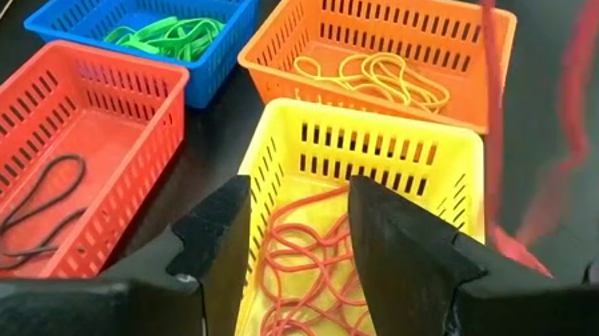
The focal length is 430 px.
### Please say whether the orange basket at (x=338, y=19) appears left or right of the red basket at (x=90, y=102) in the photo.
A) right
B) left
A

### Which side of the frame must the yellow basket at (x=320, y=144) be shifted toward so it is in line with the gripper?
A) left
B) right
A

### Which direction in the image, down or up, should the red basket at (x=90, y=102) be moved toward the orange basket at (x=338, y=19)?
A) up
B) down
A

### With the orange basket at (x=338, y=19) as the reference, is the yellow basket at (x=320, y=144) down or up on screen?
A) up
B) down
B

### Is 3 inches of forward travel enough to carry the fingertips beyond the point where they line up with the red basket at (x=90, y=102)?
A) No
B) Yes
A

